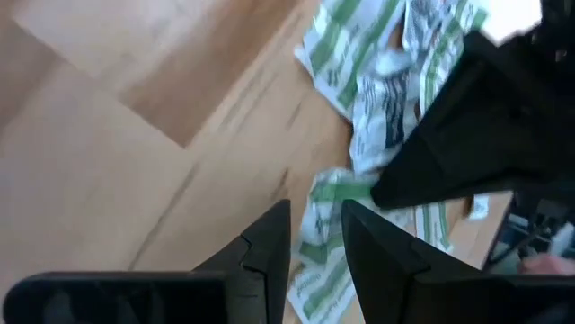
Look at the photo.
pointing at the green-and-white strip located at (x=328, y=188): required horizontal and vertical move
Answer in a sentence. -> Before approaching the green-and-white strip located at (x=328, y=188), the arm must first move 0.6 cm right and 0.5 cm up.
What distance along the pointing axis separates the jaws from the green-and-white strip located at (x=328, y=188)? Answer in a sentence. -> Projected onto the approach axis, the distance from the fingertips to the green-and-white strip located at (x=328, y=188) comes to 1.3 cm.
